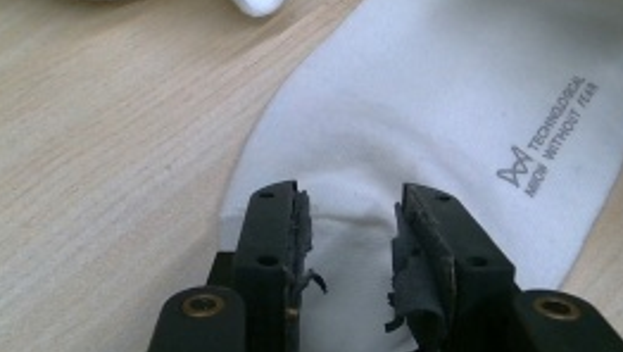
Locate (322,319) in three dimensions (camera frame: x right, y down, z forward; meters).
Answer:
(0.002, 0.027, 0.096)

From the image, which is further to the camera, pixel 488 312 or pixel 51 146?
pixel 51 146

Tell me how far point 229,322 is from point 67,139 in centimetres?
8.0

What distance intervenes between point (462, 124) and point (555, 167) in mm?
24

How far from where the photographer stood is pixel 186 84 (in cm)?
13.1

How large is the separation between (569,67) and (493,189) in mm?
47

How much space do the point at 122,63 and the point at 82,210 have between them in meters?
0.041

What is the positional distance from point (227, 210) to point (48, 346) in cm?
4.5

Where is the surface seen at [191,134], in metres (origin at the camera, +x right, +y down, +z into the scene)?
(-0.029, -0.010, 0.125)

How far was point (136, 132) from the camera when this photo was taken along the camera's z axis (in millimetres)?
123

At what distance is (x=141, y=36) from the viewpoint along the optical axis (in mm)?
136

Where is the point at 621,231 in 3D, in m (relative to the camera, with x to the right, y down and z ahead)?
(0.076, 0.014, 0.125)

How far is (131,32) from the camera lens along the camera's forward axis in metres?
0.136

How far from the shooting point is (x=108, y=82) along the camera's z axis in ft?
0.422

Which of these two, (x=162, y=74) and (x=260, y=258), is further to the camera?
(x=162, y=74)

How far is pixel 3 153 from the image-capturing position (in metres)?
0.117

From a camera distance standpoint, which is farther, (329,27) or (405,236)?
(329,27)

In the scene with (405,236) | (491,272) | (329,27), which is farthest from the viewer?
(329,27)

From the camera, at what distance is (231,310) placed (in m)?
0.064

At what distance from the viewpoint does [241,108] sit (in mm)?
129

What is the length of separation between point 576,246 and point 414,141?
0.151 ft

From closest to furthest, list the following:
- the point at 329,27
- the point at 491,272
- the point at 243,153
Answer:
the point at 491,272 < the point at 243,153 < the point at 329,27

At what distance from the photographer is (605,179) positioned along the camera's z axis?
131mm
